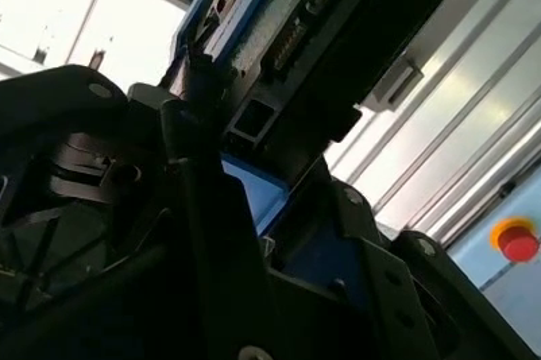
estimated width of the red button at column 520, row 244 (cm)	3
